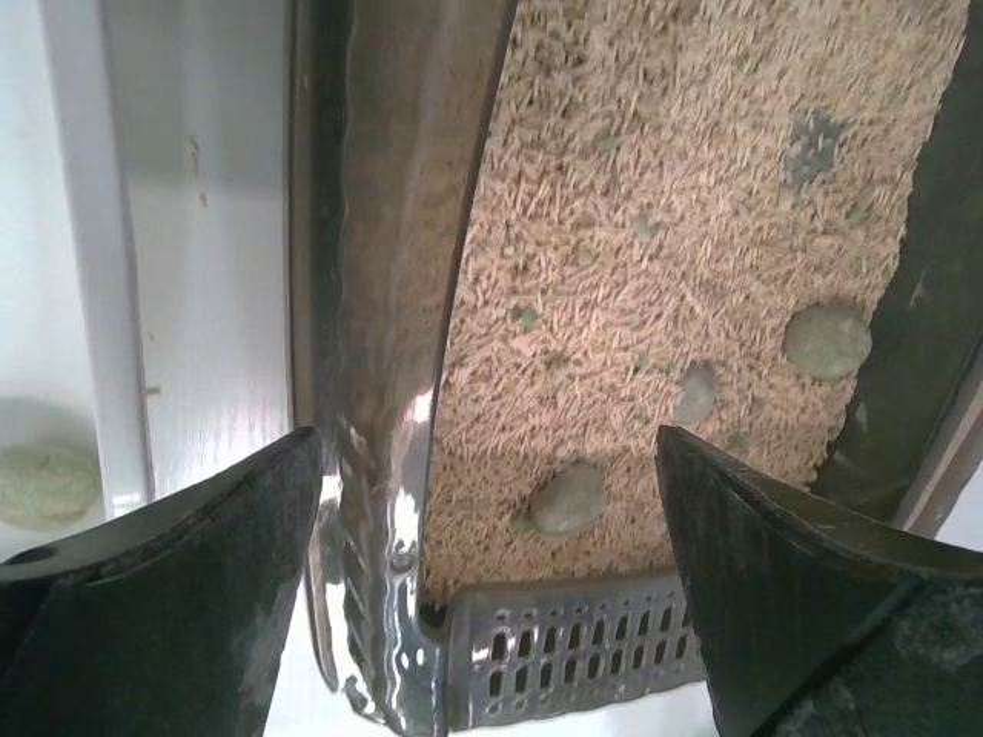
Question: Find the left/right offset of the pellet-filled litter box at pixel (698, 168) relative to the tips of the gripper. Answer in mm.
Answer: right by 72 millimetres

